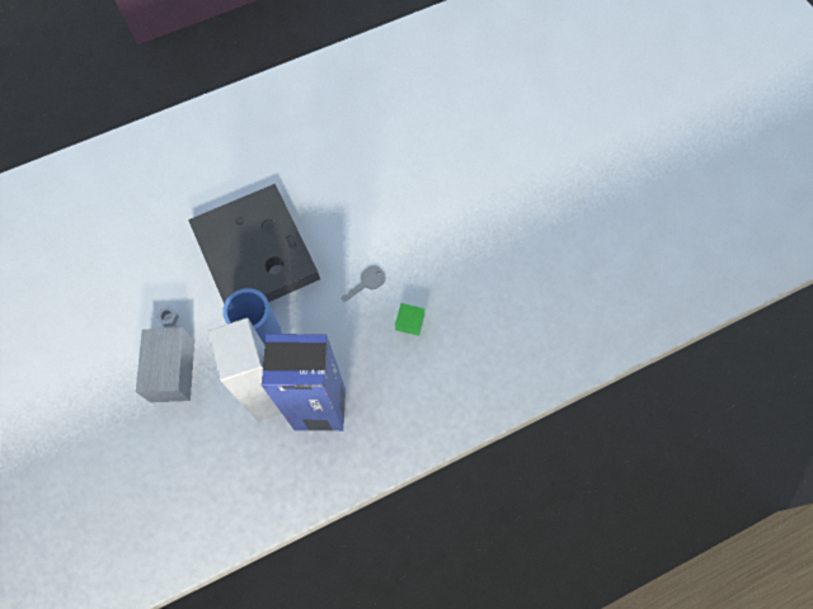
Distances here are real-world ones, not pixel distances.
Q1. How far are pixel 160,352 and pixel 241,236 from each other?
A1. Around 6.3 inches

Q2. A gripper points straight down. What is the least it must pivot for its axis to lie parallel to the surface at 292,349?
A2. Around 90°

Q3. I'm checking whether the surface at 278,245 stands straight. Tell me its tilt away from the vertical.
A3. Around 89°

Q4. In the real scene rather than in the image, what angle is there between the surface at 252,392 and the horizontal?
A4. Around 90°

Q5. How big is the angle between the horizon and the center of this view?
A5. Around 68°

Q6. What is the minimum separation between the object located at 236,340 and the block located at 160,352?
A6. Around 2.3 inches

